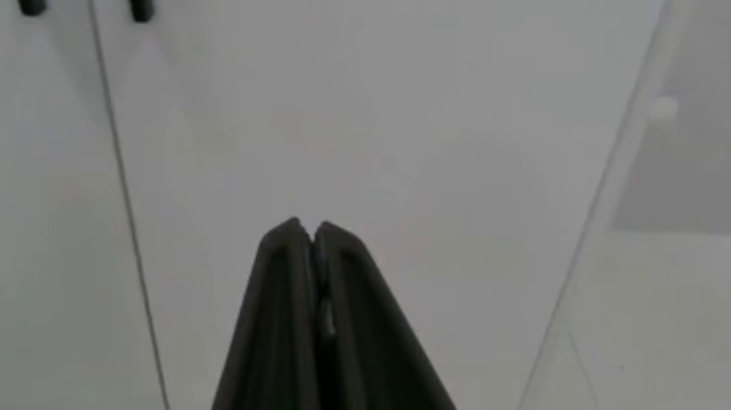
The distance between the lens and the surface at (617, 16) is 47.9 cm.
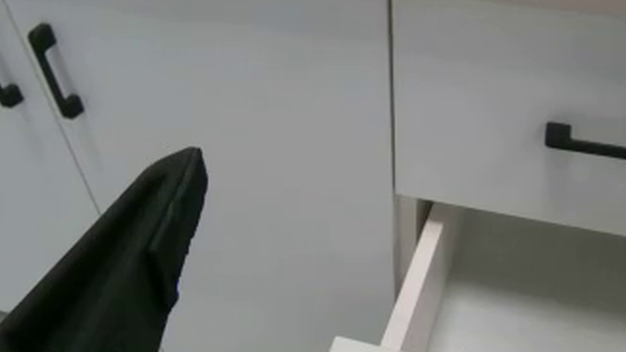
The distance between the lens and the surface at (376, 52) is 50.8 cm.
